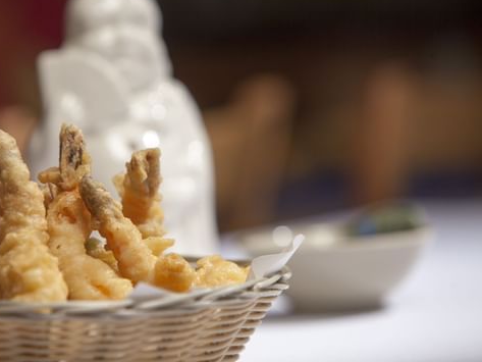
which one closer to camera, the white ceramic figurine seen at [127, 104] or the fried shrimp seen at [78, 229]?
The fried shrimp is closer to the camera.
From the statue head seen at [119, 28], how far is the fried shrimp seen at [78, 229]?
That's roughly 387 mm.
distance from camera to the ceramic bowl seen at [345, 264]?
Close to 1069 mm.
